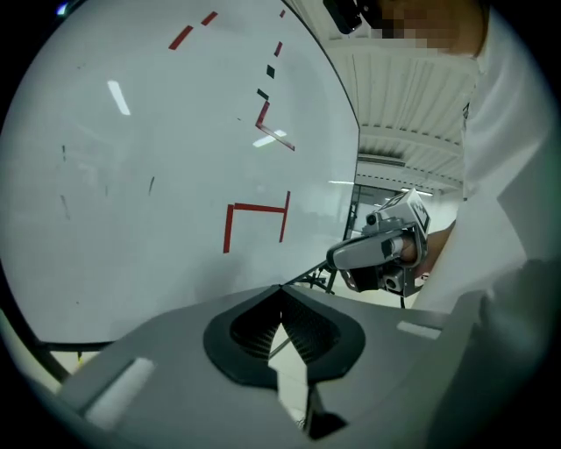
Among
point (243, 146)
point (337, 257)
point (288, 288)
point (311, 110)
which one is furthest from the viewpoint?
point (311, 110)

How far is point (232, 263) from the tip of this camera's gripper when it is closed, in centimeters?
15.0

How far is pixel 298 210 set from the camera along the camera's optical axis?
0.35m

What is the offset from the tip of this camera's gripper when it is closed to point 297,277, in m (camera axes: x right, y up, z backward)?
(0.049, -0.139, -0.326)

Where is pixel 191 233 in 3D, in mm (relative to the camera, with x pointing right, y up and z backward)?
(-123, -16, -161)

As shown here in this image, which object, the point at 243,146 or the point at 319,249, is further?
the point at 319,249

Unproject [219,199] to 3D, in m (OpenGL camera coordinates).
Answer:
(-0.091, 0.034, -0.183)

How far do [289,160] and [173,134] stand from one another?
225mm

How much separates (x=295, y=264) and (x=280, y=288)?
31.6cm

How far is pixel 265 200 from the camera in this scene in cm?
25.2

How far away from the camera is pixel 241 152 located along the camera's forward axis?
0.627ft

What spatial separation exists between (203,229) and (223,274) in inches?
3.65

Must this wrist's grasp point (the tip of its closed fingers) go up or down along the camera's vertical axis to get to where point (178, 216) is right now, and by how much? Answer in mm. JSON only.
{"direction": "up", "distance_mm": 61}

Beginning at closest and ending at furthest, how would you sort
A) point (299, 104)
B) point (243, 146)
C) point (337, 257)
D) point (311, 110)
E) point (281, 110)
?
1. point (337, 257)
2. point (243, 146)
3. point (281, 110)
4. point (299, 104)
5. point (311, 110)

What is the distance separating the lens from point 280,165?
0.26 m

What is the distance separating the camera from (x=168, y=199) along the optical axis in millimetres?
131

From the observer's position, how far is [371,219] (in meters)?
0.20

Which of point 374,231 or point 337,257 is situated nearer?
point 337,257

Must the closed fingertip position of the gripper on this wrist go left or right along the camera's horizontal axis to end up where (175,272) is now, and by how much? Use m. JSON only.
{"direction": "left", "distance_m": 0.156}

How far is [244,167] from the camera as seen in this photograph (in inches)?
7.94

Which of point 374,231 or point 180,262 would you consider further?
point 374,231

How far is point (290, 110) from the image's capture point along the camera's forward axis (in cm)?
24.4

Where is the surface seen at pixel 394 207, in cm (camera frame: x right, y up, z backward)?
(17.4, 2.3, -16.7)

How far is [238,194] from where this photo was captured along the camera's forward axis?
206 mm

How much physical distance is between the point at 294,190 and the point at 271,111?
0.590ft

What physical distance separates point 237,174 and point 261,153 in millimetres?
65

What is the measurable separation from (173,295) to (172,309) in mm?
28
